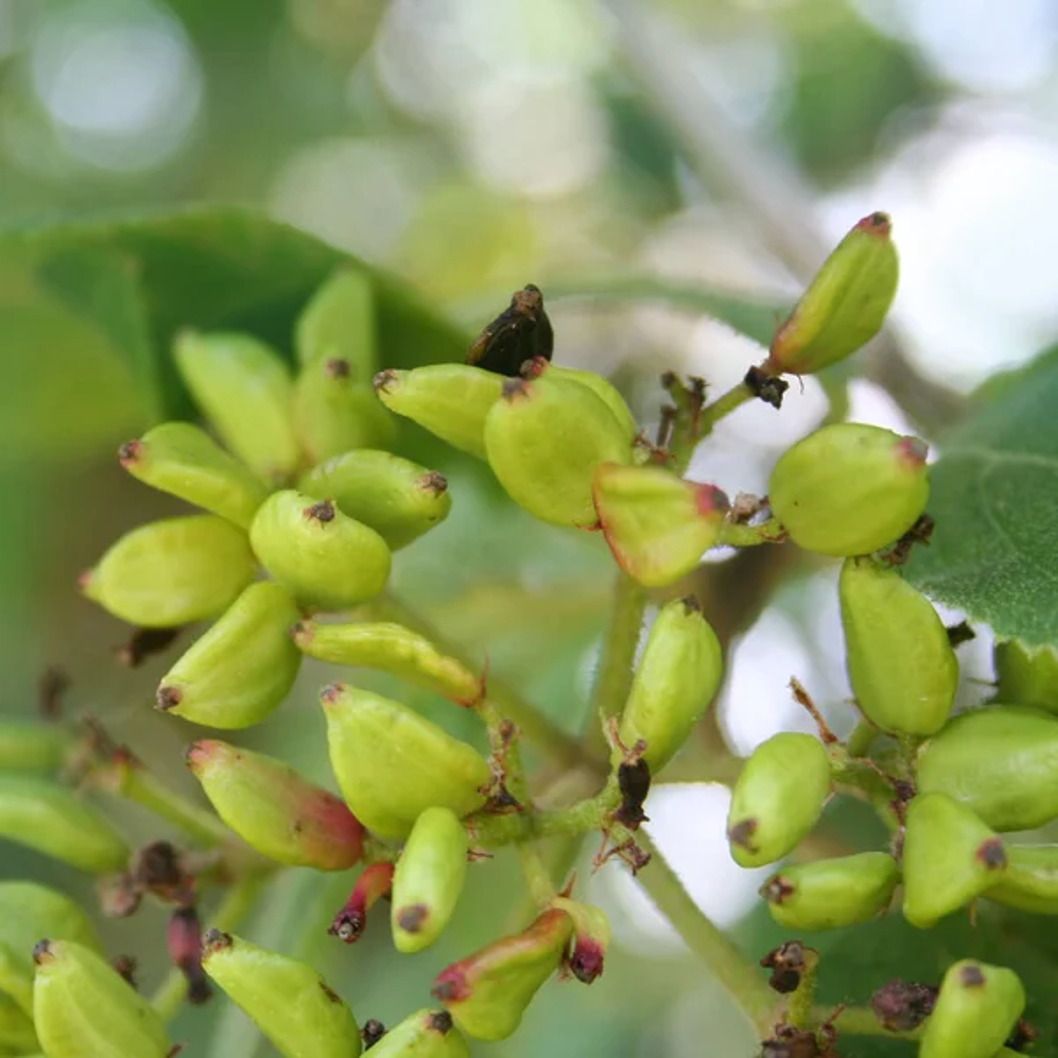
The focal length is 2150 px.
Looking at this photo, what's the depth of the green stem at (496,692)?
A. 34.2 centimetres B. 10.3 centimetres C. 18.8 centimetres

B

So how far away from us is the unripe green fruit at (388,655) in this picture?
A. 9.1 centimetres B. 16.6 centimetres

A

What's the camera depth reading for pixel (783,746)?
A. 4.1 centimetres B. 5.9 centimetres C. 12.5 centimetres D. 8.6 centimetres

D

